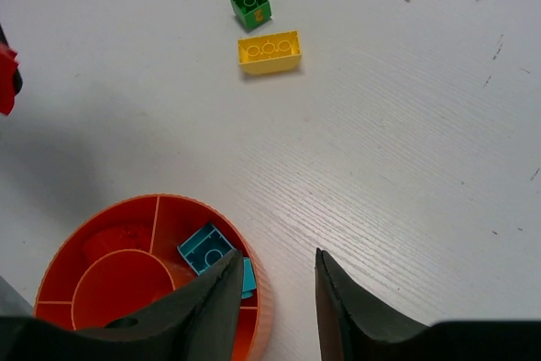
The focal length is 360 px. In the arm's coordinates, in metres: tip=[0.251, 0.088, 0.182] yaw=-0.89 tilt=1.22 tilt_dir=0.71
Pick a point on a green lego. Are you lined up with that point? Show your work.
Green lego: at (251, 6)
Spot straight below the gripper: (301, 301)
Offset right in the image ≈ -0.053 m
Offset up in the image ≈ 0.303 m
Image right, in the arm's axes = (cos(yaw), sin(yaw)) = (cos(-0.89), sin(-0.89)) = (0.629, -0.777)
Image up, in the arm's axes = (-sin(yaw), cos(yaw)) = (0.777, 0.629)
Move = offset right × image right + offset up × image up = -0.053 × (0.629, -0.777) + 0.303 × (0.777, 0.629) = (0.202, 0.232) m
New position = tip + move = (0.251, 0.088) + (0.202, 0.232) = (0.453, 0.320) m
Distance to move = √(0.202² + 0.232²) = 0.308 m
Lined up (within 0.02 m)? 0.308 ≥ 0.02, so no
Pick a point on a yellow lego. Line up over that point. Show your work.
Yellow lego: at (273, 52)
Spot straight below the gripper: (301, 301)
Offset right in the image ≈ -0.028 m
Offset up in the image ≈ 0.242 m
Image right, in the arm's axes = (cos(yaw), sin(yaw)) = (cos(-0.89), sin(-0.89)) = (0.629, -0.777)
Image up, in the arm's axes = (-sin(yaw), cos(yaw)) = (0.777, 0.629)
Move = offset right × image right + offset up × image up = -0.028 × (0.629, -0.777) + 0.242 × (0.777, 0.629) = (0.170, 0.174) m
New position = tip + move = (0.251, 0.088) + (0.170, 0.174) = (0.421, 0.262) m
Distance to move = √(0.170² + 0.174²) = 0.243 m
Lined up already (within 0.02 m)? 0.243 ≥ 0.02, so no
